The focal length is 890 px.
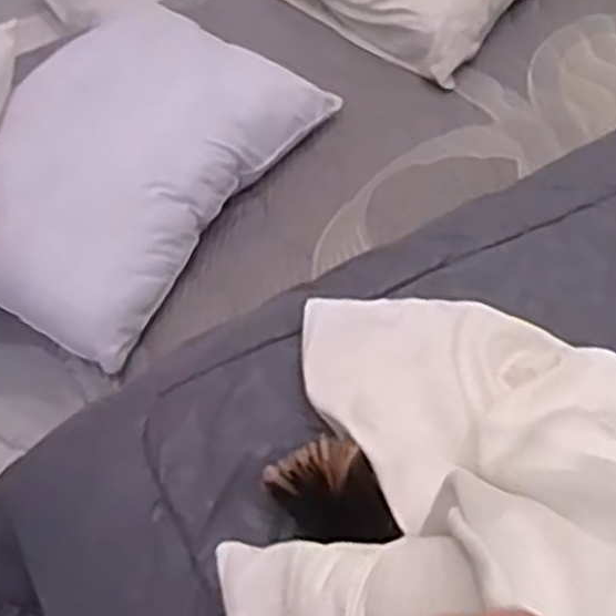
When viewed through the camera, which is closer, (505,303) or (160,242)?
(505,303)

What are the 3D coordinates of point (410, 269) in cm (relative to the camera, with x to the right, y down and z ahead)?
(11.0, -4.2, 94.8)

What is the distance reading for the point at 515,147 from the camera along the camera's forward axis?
57.42 inches

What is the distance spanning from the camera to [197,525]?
0.825 meters

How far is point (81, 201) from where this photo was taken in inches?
50.84

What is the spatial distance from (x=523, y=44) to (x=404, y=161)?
0.354m

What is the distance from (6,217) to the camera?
4.253 ft

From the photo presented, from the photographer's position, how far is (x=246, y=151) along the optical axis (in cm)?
134.0

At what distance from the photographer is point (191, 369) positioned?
0.919 metres

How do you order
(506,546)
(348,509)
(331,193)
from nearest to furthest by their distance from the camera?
1. (506,546)
2. (348,509)
3. (331,193)

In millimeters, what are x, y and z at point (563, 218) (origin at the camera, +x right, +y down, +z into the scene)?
(289, -101, 982)

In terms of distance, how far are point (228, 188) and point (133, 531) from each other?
24.84 inches

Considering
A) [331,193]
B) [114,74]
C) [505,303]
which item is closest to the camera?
[505,303]

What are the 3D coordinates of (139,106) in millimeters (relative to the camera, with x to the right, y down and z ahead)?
(-239, -287, 1261)

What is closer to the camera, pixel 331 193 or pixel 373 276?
pixel 373 276

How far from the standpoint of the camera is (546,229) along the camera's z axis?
974 mm

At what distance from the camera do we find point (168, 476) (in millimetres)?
851

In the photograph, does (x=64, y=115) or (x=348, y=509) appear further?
(x=64, y=115)

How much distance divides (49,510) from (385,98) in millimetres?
922

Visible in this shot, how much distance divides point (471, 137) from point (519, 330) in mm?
654

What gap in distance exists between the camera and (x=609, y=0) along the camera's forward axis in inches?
62.50

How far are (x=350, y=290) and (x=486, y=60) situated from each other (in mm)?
801

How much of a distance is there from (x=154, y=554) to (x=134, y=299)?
53.7cm
